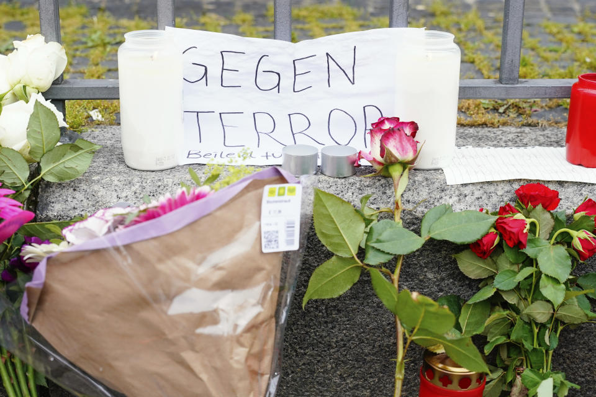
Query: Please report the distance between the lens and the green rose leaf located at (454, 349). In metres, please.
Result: ~0.986 meters
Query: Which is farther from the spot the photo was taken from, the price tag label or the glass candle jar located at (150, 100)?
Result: the glass candle jar
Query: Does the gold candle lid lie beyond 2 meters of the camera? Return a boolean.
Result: false
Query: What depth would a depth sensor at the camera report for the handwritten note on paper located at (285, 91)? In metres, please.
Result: ~1.257 meters
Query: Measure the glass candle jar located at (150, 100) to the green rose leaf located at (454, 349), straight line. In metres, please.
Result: ~0.435 meters
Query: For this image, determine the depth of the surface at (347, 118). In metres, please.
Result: ~1.253 meters
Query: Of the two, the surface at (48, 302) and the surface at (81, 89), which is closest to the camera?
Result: the surface at (48, 302)
